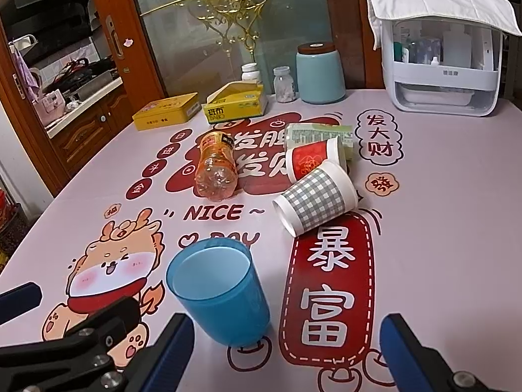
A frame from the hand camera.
**Question:** For someone opposite the camera, to bring the blue plastic cup located at column 212, row 276 closer to the red paper cup located at column 303, row 159, should I say move it to your right or left?
A. left B. right
**Answer:** A. left

**Question:** Using a camera frame where z increases straight out from the lens, is the z value of the teal canister located at column 320, row 73 larger than that of the red paper cup located at column 303, row 159?
A. yes B. no
**Answer:** A. yes

**Question:** If your eyes travel down the frame, which of the teal canister located at column 320, row 73 or the grey checked paper cup located at column 323, row 195 is the final one they meet?
A. the grey checked paper cup B. the teal canister
**Answer:** A. the grey checked paper cup

**Question:** Which should a helper touch first if told to work through the objects from left to right in this photo, the blue plastic cup located at column 212, row 276 or the red paper cup located at column 303, row 159?
A. the blue plastic cup B. the red paper cup
**Answer:** A. the blue plastic cup

**Question:** If the arm drove the camera straight at either of the blue plastic cup located at column 212, row 276 or the teal canister located at column 320, row 73 at the same speed, which would leave more time to stop before impact?
A. the teal canister B. the blue plastic cup
**Answer:** A. the teal canister

